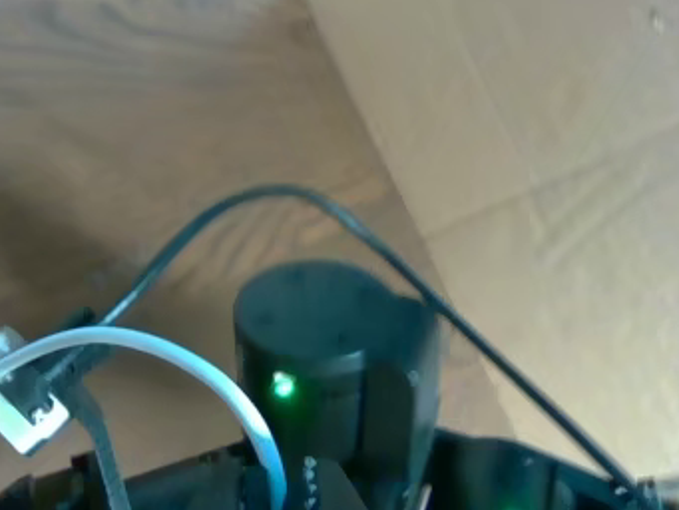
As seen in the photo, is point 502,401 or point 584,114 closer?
point 584,114

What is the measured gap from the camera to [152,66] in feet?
2.03

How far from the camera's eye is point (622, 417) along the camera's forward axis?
0.87 meters

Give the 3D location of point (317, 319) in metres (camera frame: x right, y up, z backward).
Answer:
(-0.007, -0.020, -0.203)

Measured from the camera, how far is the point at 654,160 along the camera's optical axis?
78.9cm

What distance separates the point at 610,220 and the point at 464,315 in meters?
0.23

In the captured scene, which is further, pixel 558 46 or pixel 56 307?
pixel 558 46

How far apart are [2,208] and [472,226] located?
62.6cm

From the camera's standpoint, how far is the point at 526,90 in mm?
832

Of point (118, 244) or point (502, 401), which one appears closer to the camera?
point (118, 244)

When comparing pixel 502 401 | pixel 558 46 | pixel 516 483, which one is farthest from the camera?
pixel 502 401

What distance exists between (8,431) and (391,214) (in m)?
0.72

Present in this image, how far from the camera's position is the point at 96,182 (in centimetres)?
51.5

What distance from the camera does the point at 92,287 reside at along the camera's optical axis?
47.5 centimetres

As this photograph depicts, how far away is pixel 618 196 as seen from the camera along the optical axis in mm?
814

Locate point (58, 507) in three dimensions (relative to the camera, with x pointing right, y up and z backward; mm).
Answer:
(-95, -85, -209)

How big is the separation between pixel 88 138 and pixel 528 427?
2.387 ft

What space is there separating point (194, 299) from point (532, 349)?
0.53 meters

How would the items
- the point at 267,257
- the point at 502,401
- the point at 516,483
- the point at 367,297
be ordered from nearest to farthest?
the point at 367,297 < the point at 516,483 < the point at 267,257 < the point at 502,401

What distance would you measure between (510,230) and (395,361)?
28.59 inches

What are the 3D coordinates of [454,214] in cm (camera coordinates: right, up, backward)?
(15.6, 5.6, -91.3)

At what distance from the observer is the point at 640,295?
83.0cm

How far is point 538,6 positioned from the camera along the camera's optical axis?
2.640ft
